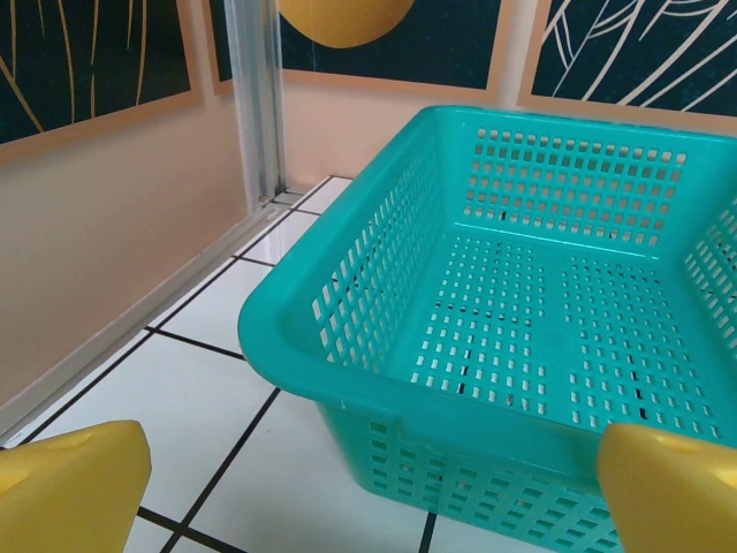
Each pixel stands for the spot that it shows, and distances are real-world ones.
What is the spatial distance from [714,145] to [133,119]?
0.452 metres

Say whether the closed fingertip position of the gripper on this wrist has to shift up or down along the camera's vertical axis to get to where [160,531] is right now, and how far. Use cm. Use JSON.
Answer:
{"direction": "down", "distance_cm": 7.3}

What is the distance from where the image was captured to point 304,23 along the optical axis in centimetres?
45.6

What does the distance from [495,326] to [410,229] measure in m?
0.088

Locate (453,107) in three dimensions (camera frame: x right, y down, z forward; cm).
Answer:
(7.5, -14.8, 39.2)

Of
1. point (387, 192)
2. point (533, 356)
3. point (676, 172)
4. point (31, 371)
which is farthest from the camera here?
point (676, 172)

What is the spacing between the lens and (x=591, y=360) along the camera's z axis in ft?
0.938

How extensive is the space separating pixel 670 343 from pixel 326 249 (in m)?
0.252

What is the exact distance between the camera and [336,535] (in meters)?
0.193

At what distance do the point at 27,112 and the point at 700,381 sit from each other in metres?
0.444

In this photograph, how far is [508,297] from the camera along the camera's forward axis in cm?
33.9

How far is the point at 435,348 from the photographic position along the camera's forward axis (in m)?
0.291

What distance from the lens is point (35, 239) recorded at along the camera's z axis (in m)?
0.296

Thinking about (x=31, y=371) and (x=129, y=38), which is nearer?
(x=31, y=371)

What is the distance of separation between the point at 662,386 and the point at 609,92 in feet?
0.887

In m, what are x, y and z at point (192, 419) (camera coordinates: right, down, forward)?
(-0.092, 0.075, 0.240)

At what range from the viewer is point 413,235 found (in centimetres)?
32.3

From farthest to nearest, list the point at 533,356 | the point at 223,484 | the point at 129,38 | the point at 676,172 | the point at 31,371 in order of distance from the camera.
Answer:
the point at 676,172, the point at 129,38, the point at 31,371, the point at 533,356, the point at 223,484

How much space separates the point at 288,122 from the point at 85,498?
0.493 meters

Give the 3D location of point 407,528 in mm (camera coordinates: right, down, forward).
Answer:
(18, 108, 197)

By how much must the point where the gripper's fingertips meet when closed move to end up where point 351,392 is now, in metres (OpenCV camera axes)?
(-0.005, -0.004, 0.029)

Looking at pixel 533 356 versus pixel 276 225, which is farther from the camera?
pixel 276 225

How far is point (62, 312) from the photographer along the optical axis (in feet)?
1.065

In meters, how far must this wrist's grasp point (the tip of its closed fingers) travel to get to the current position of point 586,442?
0.056

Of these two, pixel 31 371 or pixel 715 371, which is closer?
pixel 715 371

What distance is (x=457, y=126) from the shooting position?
1.295 ft

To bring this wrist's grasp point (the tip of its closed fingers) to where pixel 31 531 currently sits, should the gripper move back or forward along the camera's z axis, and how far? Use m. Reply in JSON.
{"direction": "back", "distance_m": 0.030}
